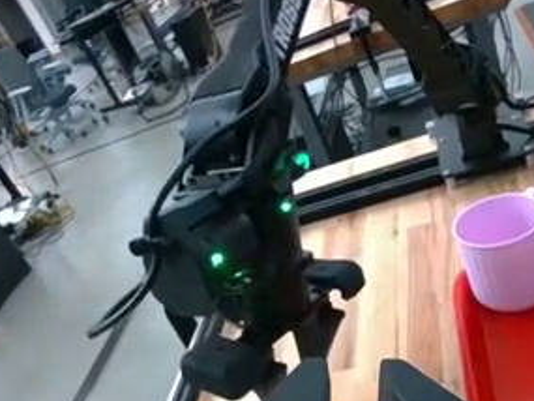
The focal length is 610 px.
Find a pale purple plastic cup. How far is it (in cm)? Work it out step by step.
Location: (491, 218)
Endpoints: (495, 195), (517, 309)
Apparent size = sqrt((517 - 495)^2 + (309 - 195)^2) = 116 px
Real size: about 11.4 cm
Distance from the camera = focal length * real size / apparent size = 610 * 11.4 / 116 = 59.9 cm
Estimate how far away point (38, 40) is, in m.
5.56
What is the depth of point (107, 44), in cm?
601.3
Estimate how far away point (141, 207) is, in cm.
393.3
